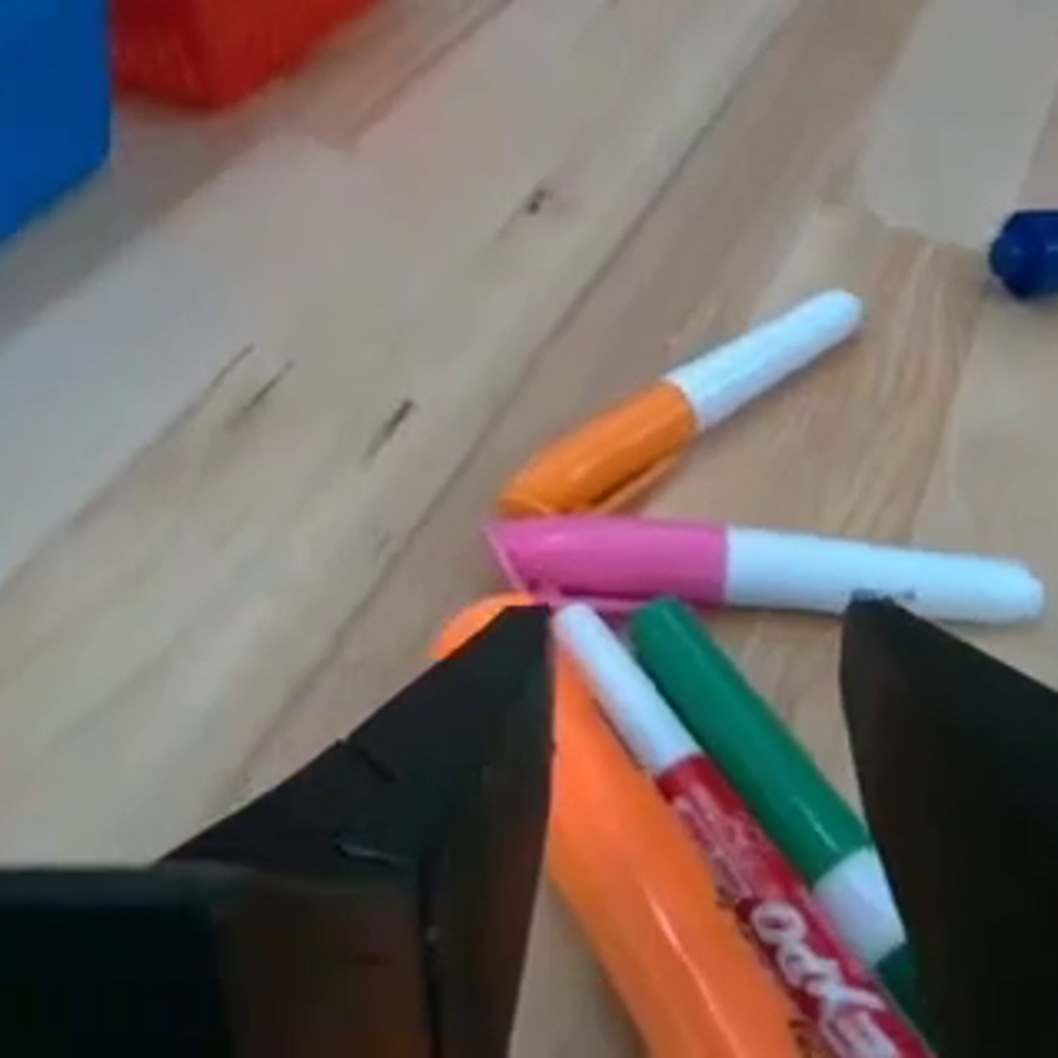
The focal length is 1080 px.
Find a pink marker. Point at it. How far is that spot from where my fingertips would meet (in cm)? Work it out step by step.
Where the fingertips would meet: at (709, 658), depth ≈ 11.0 cm
Pink marker: at (607, 560), depth ≈ 16.6 cm
Forward = object depth - fingertip depth = 16.6 - 11.0 = 5.6 cm
Right of the fingertips ≈ -1.0 cm
Down from the fingertips ≈ -0.5 cm
Distance = sqrt(forward^2 + right^2 + down^2) = sqrt(5.6^2 + (-1.0)^2 + (-0.5)^2) = 5.7 cm
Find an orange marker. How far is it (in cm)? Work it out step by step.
Position in the image: (703, 996)
Opposite edges: (581, 924), (697, 851)
Size in pixels = sqrt((697 - 581)^2 + (924 - 851)^2) = 137 px
Actual size ≈ 1.6 cm
Depth = focal length * actual size / size in pixels = 1080 * 1.6 / 137 = 12.6 cm
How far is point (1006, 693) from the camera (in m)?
0.08
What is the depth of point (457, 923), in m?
0.07
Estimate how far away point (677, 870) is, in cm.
12.8
